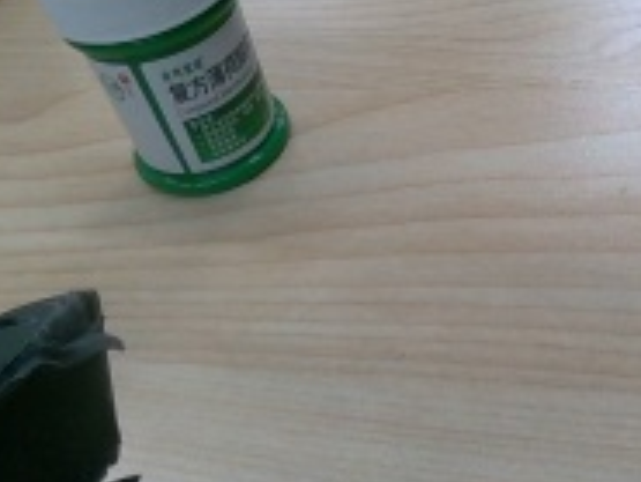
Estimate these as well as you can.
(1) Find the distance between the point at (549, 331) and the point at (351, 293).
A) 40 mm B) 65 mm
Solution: A) 40 mm
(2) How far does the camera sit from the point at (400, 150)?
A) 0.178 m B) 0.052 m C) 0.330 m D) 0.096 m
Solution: A) 0.178 m
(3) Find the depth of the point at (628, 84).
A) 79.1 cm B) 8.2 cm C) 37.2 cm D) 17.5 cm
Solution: D) 17.5 cm
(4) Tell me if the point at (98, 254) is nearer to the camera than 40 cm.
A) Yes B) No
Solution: A) Yes
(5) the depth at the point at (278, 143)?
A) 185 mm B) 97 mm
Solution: A) 185 mm
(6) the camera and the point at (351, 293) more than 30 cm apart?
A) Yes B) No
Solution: B) No
